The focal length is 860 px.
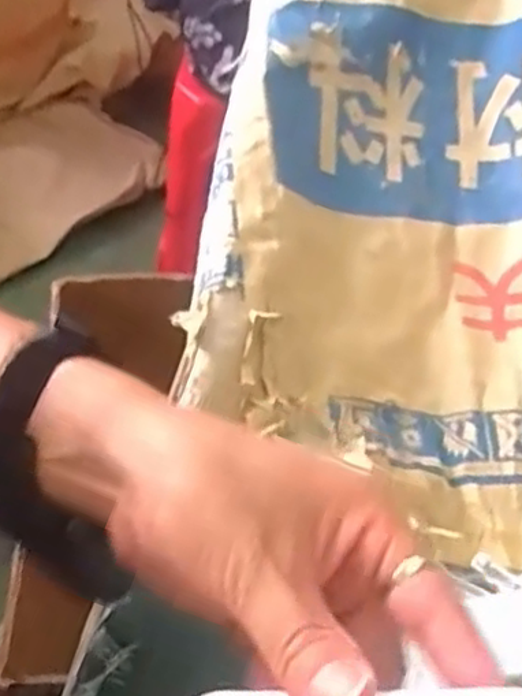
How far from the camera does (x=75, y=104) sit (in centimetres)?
217.7

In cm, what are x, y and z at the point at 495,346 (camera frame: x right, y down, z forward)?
(14.2, 0.0, 51.7)

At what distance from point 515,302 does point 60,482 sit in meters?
0.33

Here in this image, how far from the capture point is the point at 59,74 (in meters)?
2.18

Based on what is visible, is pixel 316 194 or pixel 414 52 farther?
pixel 414 52

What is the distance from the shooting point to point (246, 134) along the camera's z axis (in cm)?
52.7

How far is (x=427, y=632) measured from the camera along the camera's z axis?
244mm

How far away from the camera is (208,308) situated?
0.46 meters

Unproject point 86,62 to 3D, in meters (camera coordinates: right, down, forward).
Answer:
(-0.412, -0.675, 2.109)

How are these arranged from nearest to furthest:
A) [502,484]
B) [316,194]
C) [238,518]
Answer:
[238,518] < [502,484] < [316,194]

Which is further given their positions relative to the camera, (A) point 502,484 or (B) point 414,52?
(B) point 414,52

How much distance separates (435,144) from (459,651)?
40.9cm

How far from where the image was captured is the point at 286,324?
47.6 cm

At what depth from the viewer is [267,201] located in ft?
1.64

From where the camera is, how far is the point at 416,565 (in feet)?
0.84

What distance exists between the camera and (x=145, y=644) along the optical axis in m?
0.42

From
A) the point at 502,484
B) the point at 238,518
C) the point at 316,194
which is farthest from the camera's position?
the point at 316,194

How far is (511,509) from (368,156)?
0.809 ft

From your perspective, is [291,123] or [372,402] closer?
[372,402]

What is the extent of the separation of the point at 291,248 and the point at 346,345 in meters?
0.06

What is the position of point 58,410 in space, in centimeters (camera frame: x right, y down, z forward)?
(-7.0, 2.2, 30.2)

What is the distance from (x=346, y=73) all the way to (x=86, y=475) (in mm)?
373

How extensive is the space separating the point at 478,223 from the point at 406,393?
0.441 ft
